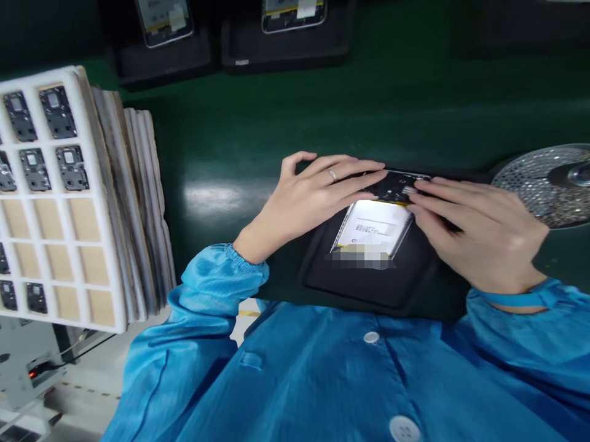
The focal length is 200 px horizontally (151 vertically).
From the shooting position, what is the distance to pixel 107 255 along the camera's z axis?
8.45 inches

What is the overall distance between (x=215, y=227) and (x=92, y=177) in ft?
0.576

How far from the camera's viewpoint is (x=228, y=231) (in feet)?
1.013

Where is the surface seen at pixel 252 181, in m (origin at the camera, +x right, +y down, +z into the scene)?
(-0.064, -0.077, 0.288)

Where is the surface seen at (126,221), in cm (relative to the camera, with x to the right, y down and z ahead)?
(-22.8, 0.0, 23.1)

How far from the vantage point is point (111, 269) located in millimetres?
218

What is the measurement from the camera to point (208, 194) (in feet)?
0.958

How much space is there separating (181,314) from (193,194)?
235 mm

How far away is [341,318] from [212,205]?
0.970ft

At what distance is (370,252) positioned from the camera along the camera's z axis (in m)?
0.283

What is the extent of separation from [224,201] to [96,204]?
16.1 centimetres

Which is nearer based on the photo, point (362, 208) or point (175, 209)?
point (362, 208)

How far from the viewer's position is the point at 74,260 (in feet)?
0.721

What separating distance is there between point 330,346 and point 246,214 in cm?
24.9

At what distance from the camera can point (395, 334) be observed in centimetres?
26.6

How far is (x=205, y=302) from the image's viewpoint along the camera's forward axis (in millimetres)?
248

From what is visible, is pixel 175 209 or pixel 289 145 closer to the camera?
pixel 289 145

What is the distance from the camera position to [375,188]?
10.08 inches

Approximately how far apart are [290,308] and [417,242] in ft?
0.717

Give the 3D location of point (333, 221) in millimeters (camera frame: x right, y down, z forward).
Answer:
(49, 1, 278)

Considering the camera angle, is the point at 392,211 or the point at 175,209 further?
the point at 175,209
